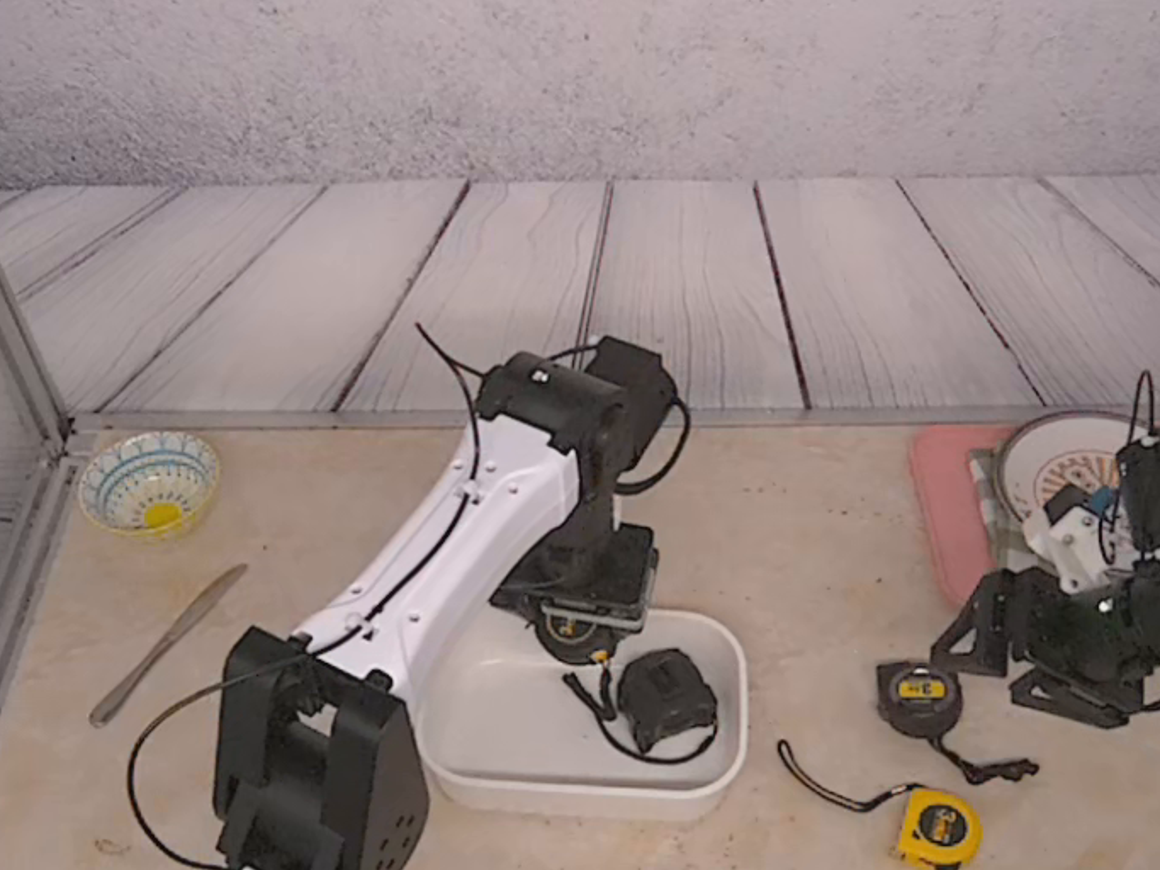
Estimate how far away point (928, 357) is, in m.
1.226
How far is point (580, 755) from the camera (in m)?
0.995
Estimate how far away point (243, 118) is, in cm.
103.9
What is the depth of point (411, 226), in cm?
111.8
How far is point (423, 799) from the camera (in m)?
0.648
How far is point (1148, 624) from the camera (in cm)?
73.5
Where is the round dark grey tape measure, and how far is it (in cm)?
(921, 700), 99.3 cm
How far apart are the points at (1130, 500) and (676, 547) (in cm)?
47.4
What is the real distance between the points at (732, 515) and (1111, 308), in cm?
40.2
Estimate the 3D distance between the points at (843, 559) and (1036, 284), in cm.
31.2
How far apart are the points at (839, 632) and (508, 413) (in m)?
0.480
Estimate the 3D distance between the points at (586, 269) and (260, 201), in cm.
28.9
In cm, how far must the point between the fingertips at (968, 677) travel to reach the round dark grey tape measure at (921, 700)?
11.4
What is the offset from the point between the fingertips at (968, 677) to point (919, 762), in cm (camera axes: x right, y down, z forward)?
-0.6, 8.0, 11.0
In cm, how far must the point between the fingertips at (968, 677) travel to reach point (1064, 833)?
17.2
